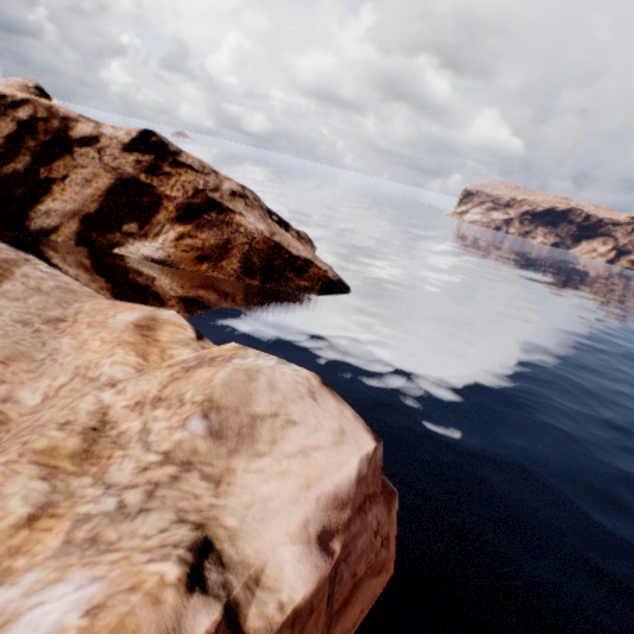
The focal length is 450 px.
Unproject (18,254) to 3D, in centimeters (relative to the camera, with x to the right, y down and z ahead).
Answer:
(-687, -143, 980)

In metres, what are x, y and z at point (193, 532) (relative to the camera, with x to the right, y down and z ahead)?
(-1.30, 2.27, 4.37)

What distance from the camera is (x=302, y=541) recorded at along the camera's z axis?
199 inches

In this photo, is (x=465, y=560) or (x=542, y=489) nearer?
(x=465, y=560)

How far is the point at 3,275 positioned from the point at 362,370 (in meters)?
21.2

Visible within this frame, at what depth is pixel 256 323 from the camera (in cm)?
3018

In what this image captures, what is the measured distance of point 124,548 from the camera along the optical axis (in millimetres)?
4090

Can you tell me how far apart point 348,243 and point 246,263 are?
32766 mm

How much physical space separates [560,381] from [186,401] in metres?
35.2

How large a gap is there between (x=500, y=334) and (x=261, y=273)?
22.6m

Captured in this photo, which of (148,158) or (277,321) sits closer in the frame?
(277,321)

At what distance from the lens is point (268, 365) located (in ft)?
23.4

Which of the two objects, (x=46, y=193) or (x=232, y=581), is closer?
(x=232, y=581)

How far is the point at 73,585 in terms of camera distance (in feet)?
11.6

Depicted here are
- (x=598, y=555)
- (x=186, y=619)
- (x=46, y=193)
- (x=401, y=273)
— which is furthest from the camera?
(x=401, y=273)

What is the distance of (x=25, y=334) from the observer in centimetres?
808

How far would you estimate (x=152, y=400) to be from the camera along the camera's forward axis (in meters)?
6.69

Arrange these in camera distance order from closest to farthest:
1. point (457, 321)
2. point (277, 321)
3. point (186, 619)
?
point (186, 619) → point (277, 321) → point (457, 321)

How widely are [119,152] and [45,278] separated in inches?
1247

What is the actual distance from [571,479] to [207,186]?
3313 cm

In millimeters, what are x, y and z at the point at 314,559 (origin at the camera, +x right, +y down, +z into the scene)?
(-28, 2790, 4904)

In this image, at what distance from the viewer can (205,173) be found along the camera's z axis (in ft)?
130

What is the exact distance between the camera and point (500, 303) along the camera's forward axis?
5572 centimetres
